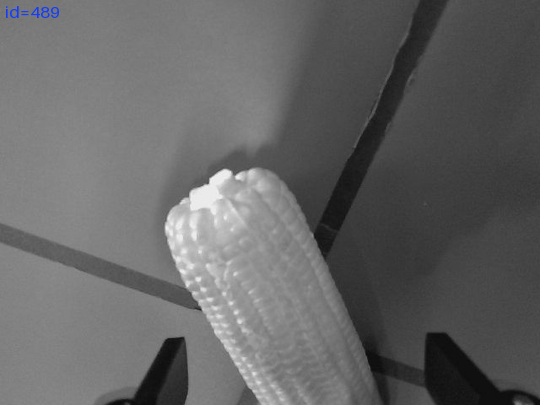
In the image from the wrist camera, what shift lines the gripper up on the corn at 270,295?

Left: 1.3cm, up: 2.9cm

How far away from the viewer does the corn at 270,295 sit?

13.3cm

